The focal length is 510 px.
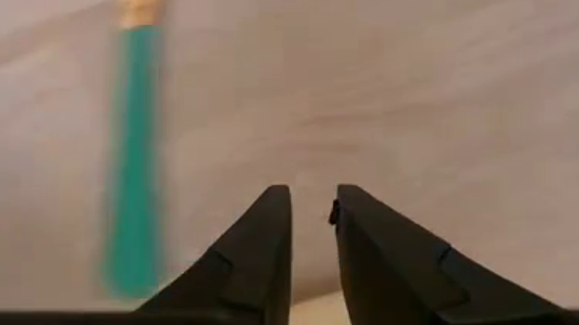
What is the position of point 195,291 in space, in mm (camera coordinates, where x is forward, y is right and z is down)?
(62, -11, 16)

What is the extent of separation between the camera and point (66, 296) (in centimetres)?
17.6

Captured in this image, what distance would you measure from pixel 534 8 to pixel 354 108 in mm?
67

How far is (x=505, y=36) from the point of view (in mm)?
165

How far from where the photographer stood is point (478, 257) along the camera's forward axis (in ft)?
0.617

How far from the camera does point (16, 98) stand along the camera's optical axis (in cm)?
15.4

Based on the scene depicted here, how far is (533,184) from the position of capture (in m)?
0.182

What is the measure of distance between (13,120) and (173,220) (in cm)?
6.1

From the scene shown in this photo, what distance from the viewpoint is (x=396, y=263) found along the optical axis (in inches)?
2.83

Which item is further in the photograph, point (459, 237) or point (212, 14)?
point (459, 237)

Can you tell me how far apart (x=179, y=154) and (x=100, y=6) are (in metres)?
0.053

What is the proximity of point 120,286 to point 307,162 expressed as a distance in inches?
3.10

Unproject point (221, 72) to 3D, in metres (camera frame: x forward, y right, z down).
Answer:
(0.159, -0.022, -0.029)

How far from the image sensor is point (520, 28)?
16.5 cm

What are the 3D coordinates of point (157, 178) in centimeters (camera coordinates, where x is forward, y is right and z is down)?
(16.7, -4.4, 0.5)

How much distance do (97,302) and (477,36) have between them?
0.518 feet

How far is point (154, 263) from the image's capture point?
176mm

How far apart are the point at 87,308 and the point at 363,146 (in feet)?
0.367

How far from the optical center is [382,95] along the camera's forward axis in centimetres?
16.7
